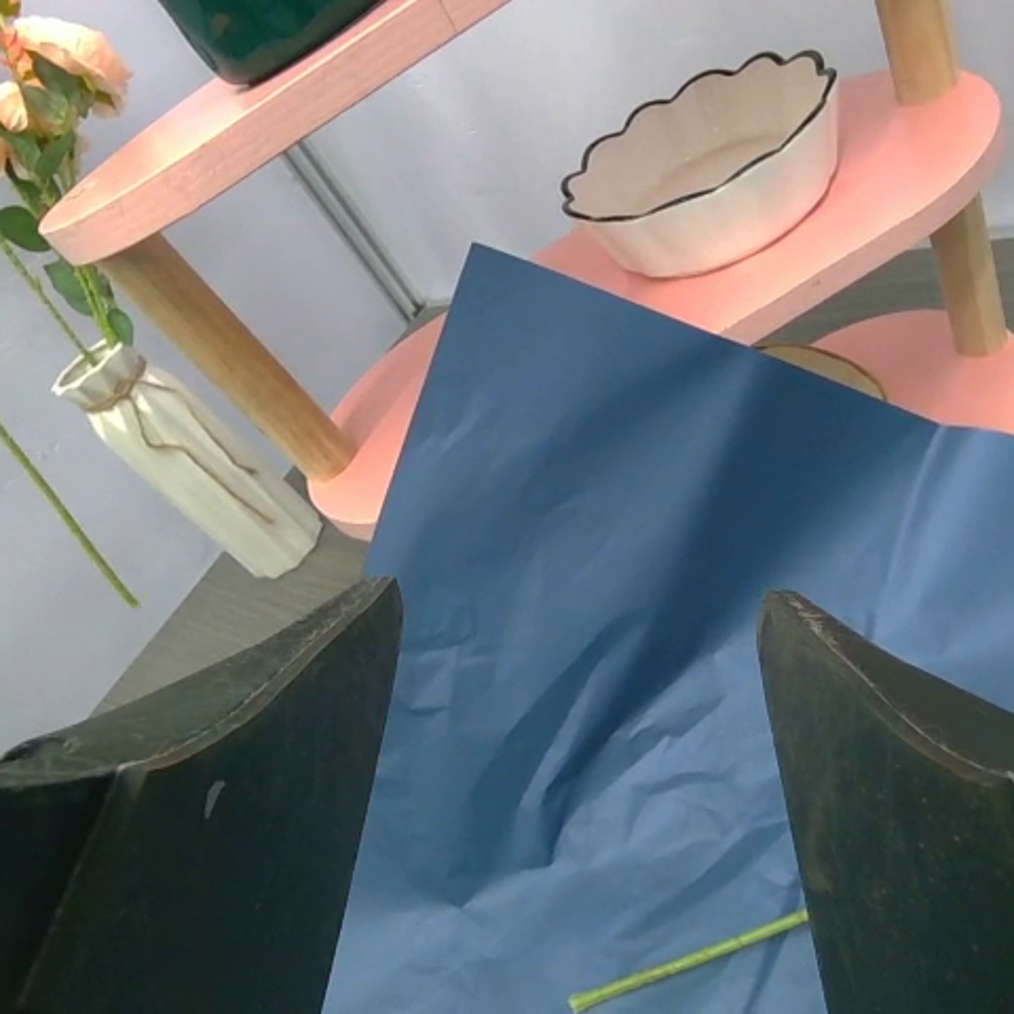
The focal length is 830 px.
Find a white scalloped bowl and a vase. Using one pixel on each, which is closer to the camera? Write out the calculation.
White scalloped bowl: at (744, 180), depth ~ 34.9 cm
Vase: at (148, 417), depth ~ 64.8 cm
Compare the depths: 34.9 < 64.8
Closer to the camera: white scalloped bowl
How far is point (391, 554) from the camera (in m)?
0.372
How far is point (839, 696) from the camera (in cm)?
10.3
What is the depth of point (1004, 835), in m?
0.063
